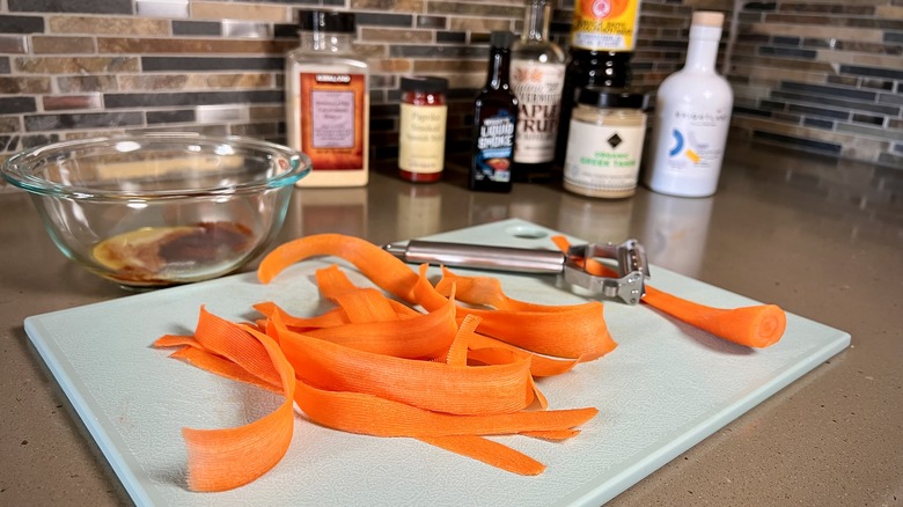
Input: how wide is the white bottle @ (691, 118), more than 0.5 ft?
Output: no
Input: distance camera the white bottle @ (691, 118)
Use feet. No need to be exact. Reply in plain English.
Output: Approximately 4 ft.
